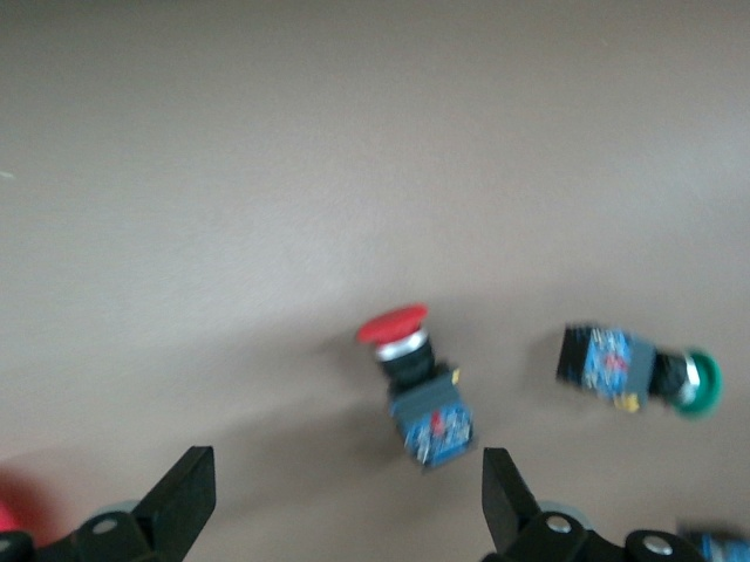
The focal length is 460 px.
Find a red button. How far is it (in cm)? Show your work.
Position in the image: (391, 327)
Endpoints: (358, 337), (427, 314)
Apparent size = √((427 − 358)² + (337 − 314)²) = 73 px
True size ≈ 3.8 cm
Depth = focal length × true size / apparent size = 460 × 3.8 / 73 = 23.9 cm
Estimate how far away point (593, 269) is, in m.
0.274
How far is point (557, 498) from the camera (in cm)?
26.5
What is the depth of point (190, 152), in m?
0.246
